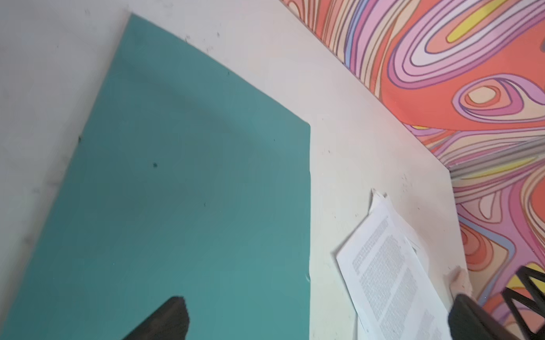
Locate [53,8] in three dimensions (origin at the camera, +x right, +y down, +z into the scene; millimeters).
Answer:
(-180, -128, 250)

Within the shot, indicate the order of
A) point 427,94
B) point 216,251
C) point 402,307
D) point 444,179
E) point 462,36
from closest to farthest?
point 216,251
point 402,307
point 462,36
point 427,94
point 444,179

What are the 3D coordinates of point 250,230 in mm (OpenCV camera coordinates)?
(-21, 62, 296)

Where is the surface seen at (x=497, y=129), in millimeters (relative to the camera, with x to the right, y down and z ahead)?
(627, -107, 643)

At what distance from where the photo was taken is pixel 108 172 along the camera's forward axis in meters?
0.24

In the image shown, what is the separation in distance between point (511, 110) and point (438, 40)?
0.30 metres

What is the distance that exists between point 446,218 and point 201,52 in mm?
681

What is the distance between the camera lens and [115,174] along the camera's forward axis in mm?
240

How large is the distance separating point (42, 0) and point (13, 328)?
0.23m

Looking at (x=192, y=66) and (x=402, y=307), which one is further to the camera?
(x=402, y=307)

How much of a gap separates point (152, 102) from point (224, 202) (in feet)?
0.38

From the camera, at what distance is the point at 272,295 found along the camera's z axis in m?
0.29

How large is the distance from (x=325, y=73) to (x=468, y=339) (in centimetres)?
46.6

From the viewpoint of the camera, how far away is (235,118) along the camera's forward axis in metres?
0.33

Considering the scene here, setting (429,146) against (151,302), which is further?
(429,146)

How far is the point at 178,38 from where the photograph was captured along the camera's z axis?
0.31m

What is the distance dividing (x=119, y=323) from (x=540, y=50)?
0.78 metres

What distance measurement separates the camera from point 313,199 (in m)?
0.37

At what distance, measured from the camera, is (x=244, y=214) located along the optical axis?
11.75 inches

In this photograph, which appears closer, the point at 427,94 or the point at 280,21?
the point at 280,21

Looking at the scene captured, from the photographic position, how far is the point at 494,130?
0.65 metres

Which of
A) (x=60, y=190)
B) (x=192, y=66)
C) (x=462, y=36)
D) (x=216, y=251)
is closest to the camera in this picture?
(x=60, y=190)

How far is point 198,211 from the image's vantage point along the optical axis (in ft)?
0.89
